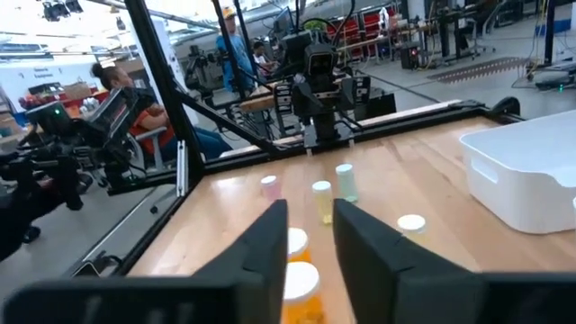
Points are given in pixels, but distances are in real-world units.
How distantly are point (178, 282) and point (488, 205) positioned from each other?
0.41 metres

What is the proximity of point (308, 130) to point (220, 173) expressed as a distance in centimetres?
24.9

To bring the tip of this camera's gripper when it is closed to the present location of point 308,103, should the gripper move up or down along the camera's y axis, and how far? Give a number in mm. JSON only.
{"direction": "up", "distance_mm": 120}

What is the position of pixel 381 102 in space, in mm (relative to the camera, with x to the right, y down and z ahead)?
(649, -412, 2030)

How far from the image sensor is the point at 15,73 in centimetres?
300.6

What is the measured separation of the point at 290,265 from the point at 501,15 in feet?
18.96

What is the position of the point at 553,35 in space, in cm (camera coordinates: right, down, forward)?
(291.2, -137.7, 318.2)

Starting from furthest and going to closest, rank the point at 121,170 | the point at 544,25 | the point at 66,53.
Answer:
the point at 66,53 > the point at 544,25 > the point at 121,170

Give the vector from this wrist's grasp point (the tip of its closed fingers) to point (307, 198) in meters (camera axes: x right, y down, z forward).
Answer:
(0.023, 0.043, 0.384)

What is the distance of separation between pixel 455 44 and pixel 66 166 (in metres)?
4.88

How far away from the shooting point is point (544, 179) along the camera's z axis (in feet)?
0.91

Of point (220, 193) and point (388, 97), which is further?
point (388, 97)

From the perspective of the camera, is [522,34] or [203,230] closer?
[203,230]

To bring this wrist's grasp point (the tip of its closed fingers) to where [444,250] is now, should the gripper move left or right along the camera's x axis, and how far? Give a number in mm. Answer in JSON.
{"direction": "right", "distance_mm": 156}

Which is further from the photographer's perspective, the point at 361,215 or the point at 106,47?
the point at 106,47

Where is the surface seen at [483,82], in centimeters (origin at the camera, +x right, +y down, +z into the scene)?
(211.8, -85.6, 313.7)

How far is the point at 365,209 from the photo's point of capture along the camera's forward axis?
41.7cm

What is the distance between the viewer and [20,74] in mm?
3034

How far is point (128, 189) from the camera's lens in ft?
2.47

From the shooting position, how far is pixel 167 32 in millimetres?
3665

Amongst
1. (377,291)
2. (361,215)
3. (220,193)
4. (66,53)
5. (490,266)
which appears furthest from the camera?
(66,53)

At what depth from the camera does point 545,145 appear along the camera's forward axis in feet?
1.28

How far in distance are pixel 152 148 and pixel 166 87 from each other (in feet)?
4.89

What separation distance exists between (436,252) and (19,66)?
4.17 meters

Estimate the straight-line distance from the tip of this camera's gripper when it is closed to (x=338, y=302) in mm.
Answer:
211

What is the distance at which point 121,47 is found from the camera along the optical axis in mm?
3976

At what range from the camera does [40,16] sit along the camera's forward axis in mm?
3301
